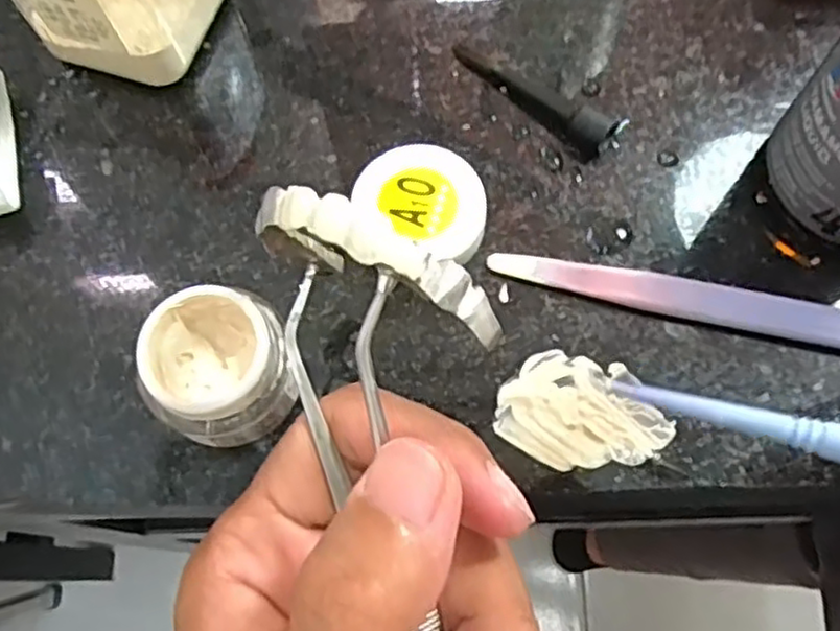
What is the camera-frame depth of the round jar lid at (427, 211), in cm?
18.4
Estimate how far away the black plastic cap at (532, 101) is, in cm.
19.5
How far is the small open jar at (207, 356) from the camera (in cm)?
16.5
